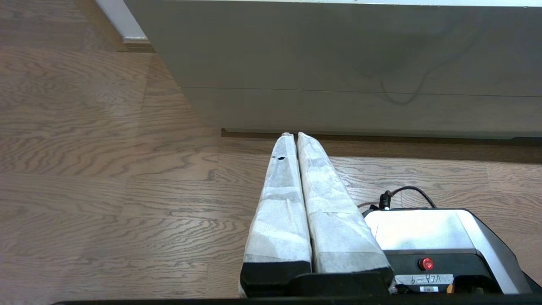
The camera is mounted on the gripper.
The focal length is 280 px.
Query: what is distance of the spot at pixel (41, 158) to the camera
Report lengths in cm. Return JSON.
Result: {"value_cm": 99}
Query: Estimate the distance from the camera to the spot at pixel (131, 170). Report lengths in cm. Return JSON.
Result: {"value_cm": 96}
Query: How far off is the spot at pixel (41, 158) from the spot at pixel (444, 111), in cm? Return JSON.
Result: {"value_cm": 132}
